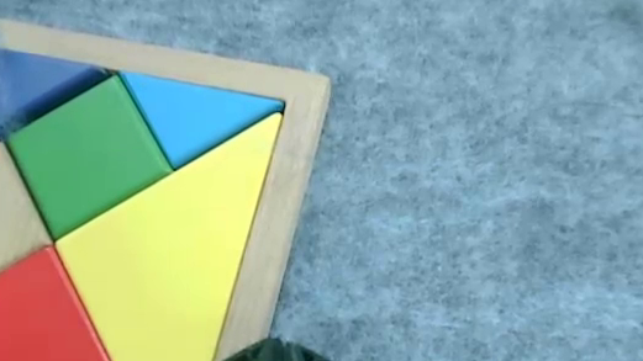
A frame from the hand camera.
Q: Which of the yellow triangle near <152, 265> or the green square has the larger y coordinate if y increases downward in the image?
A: the yellow triangle
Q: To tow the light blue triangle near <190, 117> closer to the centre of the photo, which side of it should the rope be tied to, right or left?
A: right
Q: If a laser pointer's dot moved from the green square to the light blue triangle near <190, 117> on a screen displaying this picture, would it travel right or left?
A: right
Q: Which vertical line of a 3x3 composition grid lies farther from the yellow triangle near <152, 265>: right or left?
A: right
